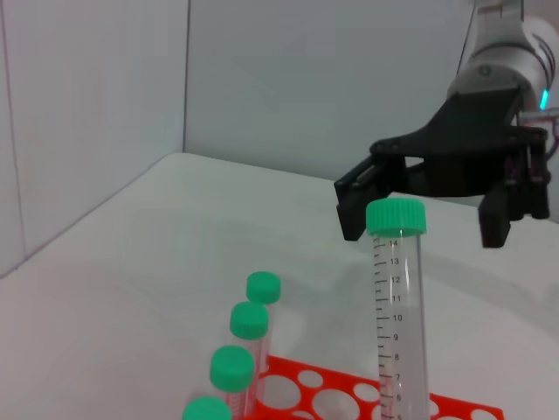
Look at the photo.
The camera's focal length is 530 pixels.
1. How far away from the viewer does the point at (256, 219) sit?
26 inches
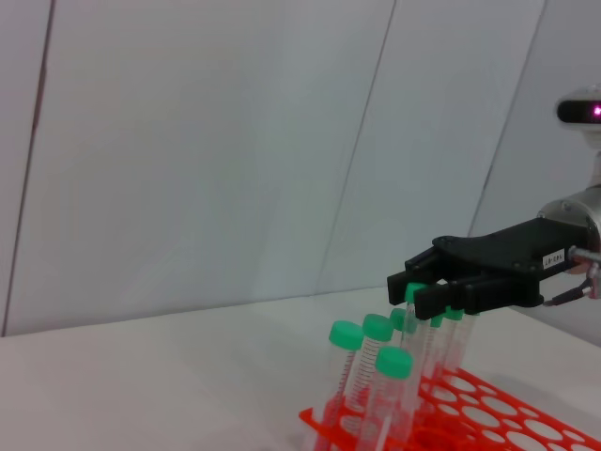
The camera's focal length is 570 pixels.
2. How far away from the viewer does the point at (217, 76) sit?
21 inches
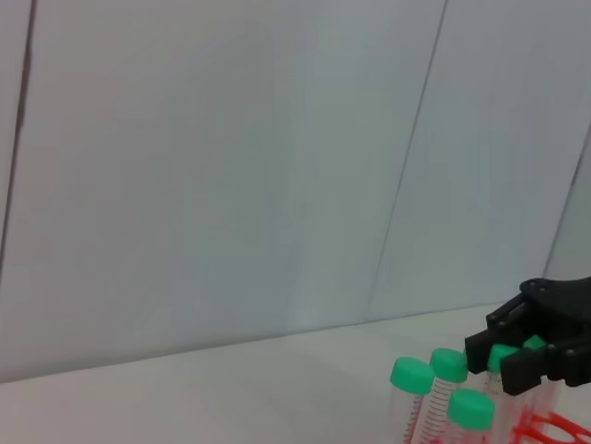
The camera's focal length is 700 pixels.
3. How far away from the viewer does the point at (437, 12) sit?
26 inches
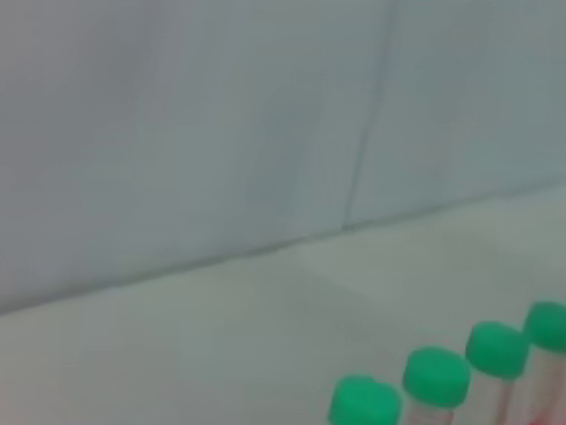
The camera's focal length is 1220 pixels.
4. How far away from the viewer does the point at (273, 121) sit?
27 inches
